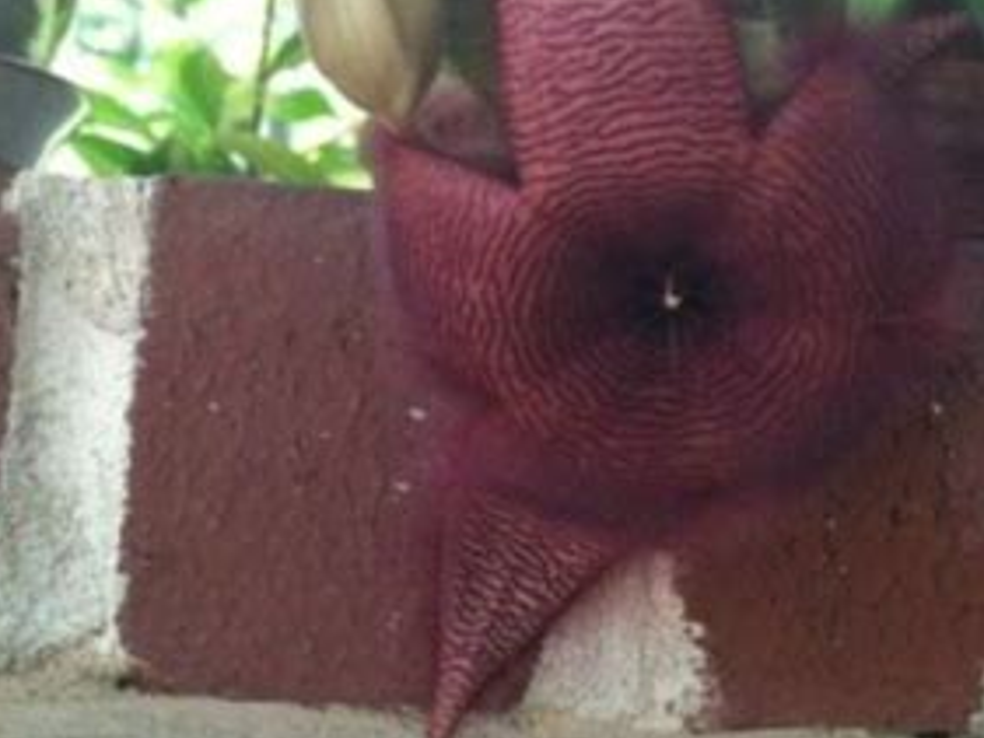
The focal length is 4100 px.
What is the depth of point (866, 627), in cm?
76.1
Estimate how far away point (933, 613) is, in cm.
76.5
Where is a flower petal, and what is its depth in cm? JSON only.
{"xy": [611, 47], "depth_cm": 68.9}
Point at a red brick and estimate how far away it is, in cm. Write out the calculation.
Position in the image: (274, 459)
Endpoints: (253, 187), (295, 697)
Apparent size = √((295 - 253)² + (697 - 187)²) = 512 px
Actual size ≈ 9.4 cm
Distance = focal length · actual size / apparent size = 4100 · 9.4 / 512 = 75.3 cm
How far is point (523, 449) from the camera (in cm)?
71.1
